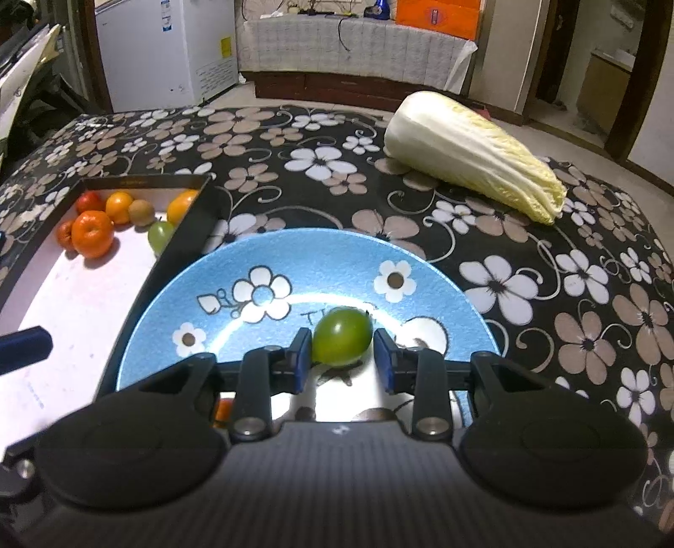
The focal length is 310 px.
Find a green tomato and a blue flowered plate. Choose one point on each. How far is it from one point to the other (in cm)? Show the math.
Green tomato: at (342, 342), depth ≈ 13.4 cm
Blue flowered plate: at (177, 304), depth ≈ 17.1 cm
Offset in the image plane ≈ 10.1 cm
Depth offset = 17.1 − 13.4 = 3.7 cm
Total distance = √(offset in the image plane² + depth offset²) = √(10.1² + 3.7²) = 10.8 cm
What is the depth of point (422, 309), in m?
0.187
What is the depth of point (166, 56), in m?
1.294
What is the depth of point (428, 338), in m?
0.179
